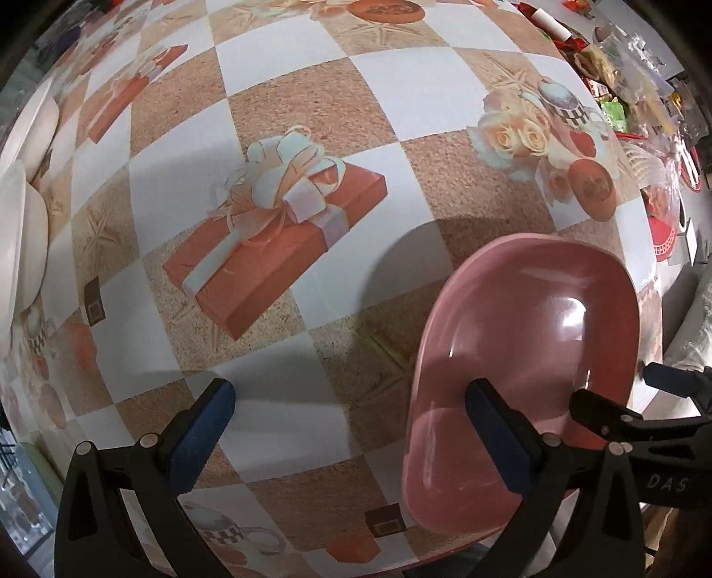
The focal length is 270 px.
Checking: how far is the spot at column 365, row 338 from my camera right now (inches)?
Answer:
4.0
Less than 2 inches from the camera: is that where the spot at column 457, row 440 is?
Answer:
no
How far off is the spot at column 387, row 379 from whoever took this picture (inches)?
Answer:
4.0
The spot at column 203, row 231 is how far from the camera (inches)?
Answer:
3.8
is the camera less than 2 inches away from the spot at column 292, row 189
Answer:
no
